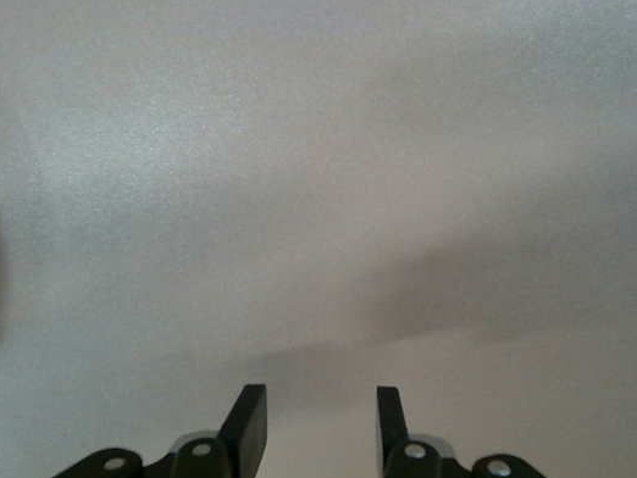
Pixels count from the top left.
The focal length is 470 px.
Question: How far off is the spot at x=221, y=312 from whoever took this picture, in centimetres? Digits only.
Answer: 22.1

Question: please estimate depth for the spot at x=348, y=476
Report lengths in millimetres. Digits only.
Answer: 237

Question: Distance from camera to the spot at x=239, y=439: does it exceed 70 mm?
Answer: Yes

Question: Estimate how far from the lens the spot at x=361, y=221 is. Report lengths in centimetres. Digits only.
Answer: 20.1

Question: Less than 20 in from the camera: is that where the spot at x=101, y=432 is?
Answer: Yes

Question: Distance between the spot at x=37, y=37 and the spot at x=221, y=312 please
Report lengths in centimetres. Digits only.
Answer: 13.6

